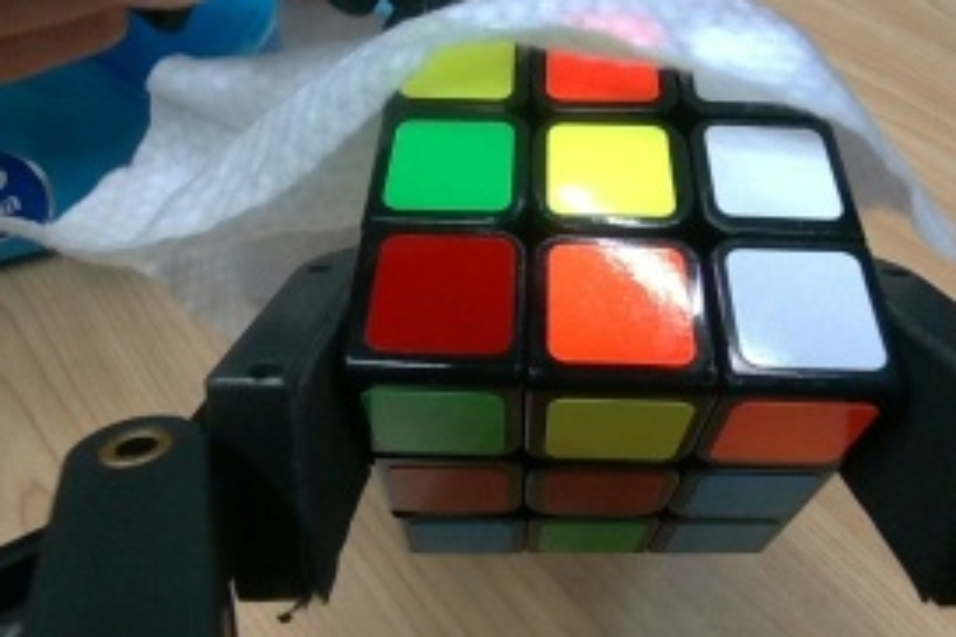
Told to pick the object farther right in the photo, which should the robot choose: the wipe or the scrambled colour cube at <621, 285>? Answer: the scrambled colour cube
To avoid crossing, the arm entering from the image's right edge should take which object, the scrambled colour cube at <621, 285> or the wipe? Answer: the scrambled colour cube
